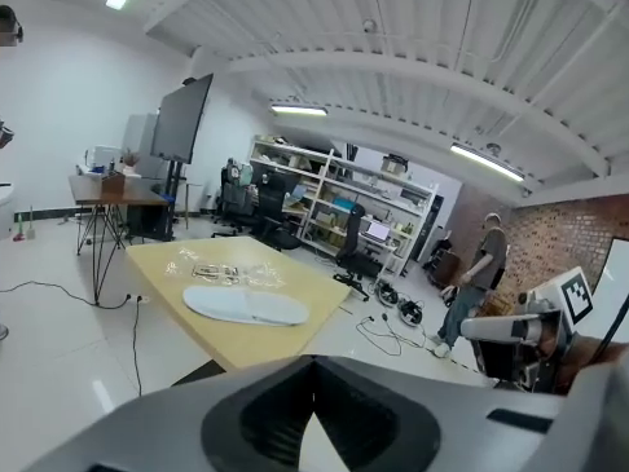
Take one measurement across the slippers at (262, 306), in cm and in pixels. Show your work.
Real size ≈ 30.7 cm
Edges: (183, 300), (309, 310)
Apparent size = √((309 − 183)² + (310 − 300)²) = 126 px
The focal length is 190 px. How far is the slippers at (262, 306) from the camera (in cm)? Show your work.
Distance = focal length × real size / apparent size = 190 × 30.7 / 126 = 46.3 cm
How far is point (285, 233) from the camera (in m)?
2.609
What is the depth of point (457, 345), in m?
2.191
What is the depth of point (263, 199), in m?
2.200
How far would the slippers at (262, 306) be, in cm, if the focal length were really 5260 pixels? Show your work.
Distance = focal length × real size / apparent size = 5260 × 30.7 / 126 = 1281.6 cm
